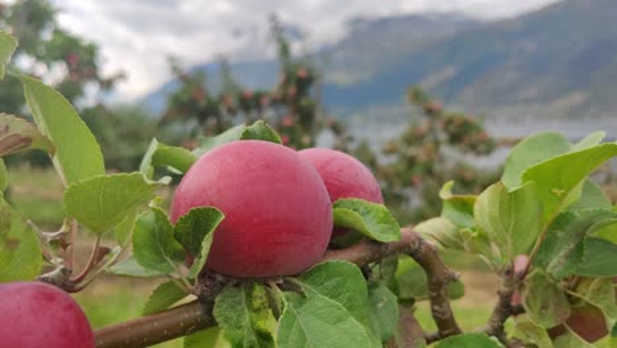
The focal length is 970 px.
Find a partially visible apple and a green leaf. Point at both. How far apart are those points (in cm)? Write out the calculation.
Partially visible apple: pixel (259, 208), depth ≈ 43.7 cm
Green leaf: pixel (63, 132), depth ≈ 46.8 cm
Difference across the image ≈ 10.3 cm
Depth difference = 46.8 - 43.7 = 3.1 cm
Straight-line distance = sqrt(difference across the image^2 + depth difference^2) = sqrt(10.3^2 + 3.1^2) = 10.8 cm
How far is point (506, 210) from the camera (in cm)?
52.0
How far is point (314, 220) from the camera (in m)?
0.45
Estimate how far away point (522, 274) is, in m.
0.55
